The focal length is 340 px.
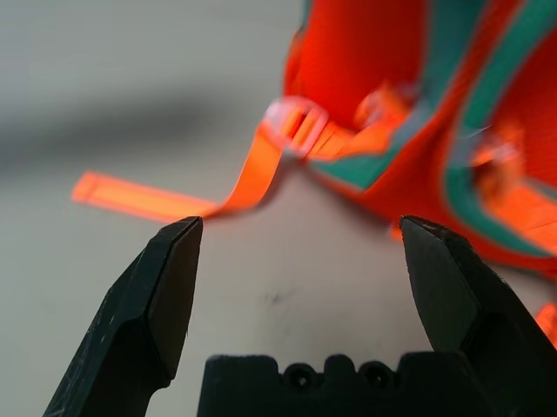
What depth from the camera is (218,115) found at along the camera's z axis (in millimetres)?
366

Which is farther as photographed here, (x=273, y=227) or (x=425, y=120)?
(x=273, y=227)

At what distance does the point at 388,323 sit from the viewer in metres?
0.228

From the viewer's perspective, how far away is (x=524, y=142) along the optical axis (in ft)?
0.553

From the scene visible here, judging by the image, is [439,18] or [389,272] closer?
[439,18]

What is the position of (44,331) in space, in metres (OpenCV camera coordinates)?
(-0.159, 0.086, 0.235)

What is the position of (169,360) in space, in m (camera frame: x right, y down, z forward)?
(-0.027, 0.039, 0.087)

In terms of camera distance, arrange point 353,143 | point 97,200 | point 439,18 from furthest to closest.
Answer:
1. point 97,200
2. point 353,143
3. point 439,18

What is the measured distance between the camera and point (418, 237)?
11.2 centimetres

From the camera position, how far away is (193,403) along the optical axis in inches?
8.06

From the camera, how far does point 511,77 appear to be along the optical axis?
5.70 inches

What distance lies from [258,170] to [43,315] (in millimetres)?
193

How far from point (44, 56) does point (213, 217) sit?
0.387 m

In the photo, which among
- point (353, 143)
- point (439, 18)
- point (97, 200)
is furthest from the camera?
point (97, 200)

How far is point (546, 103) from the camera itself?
0.510ft

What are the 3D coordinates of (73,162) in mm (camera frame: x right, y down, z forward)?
(-198, -46, 336)

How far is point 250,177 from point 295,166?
53 mm

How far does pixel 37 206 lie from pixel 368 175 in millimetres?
287

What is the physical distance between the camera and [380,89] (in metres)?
0.198

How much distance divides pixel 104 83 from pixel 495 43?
16.46 inches

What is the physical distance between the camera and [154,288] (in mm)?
81

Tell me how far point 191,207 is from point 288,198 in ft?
0.272

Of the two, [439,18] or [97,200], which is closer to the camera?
[439,18]
